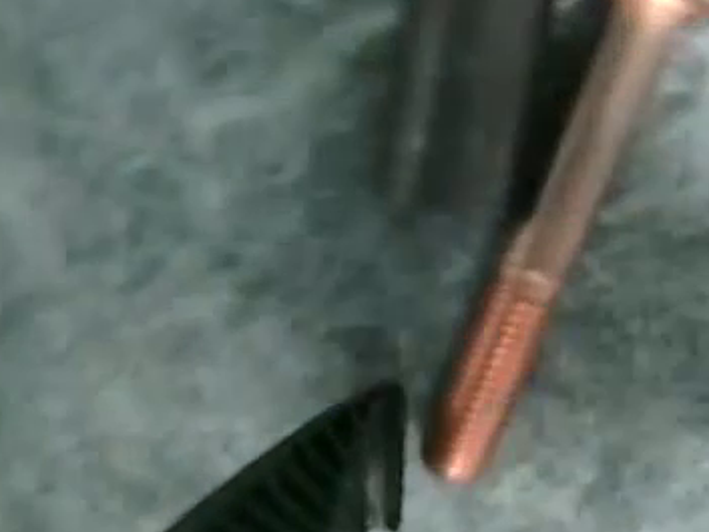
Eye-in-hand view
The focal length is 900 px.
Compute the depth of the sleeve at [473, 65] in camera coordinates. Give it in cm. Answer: 10.4
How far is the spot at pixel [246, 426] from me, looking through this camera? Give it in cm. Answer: 12.7
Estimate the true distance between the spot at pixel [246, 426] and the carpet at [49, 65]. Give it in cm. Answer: 5.5
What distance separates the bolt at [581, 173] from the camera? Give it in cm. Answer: 10.7
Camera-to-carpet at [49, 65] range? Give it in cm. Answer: 12.7
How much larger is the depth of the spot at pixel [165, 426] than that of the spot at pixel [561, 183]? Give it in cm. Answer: 2.1
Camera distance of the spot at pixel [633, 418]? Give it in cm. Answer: 11.7
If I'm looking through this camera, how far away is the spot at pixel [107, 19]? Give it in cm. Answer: 12.5
